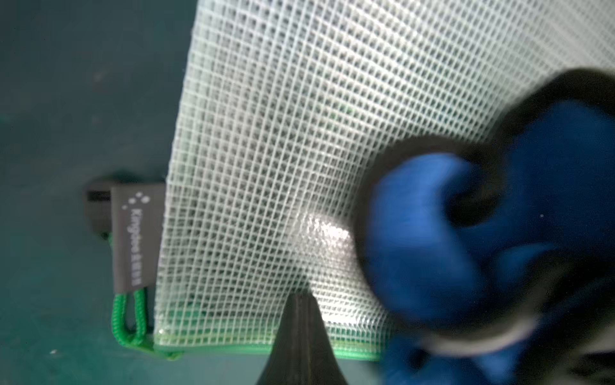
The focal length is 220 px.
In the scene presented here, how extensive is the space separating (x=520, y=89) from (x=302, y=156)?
0.306 ft

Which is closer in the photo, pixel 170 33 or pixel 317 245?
pixel 170 33

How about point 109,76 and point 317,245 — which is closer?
point 109,76

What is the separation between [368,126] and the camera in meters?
0.080

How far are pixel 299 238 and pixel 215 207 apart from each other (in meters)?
0.035

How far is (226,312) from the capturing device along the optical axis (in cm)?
8.9

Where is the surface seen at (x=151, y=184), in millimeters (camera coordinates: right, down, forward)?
(-50, -1, 70)

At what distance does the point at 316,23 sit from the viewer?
0.065 m

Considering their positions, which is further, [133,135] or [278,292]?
[278,292]

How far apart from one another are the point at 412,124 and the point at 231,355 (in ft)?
0.386

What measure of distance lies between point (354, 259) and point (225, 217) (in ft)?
0.189

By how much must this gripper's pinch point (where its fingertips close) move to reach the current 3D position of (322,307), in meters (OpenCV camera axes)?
(0.007, 0.000, 0.003)

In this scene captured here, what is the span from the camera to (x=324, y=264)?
0.309 feet

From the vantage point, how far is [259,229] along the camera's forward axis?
83 mm

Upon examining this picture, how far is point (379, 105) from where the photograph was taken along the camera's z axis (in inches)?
3.05

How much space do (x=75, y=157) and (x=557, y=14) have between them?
174 mm

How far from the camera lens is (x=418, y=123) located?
0.274ft

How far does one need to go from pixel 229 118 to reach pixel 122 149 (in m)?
0.033

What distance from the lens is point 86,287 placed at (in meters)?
0.075

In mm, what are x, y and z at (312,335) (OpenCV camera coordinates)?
(2, 45, 71)

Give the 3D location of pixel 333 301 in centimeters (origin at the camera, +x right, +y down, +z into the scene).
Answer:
(1.3, 4.8, 9.9)

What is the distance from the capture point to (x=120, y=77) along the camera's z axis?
0.201ft

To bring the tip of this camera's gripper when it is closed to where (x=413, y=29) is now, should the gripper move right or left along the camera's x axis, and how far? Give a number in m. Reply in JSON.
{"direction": "right", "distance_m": 0.036}

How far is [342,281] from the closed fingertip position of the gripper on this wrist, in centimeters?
2.0
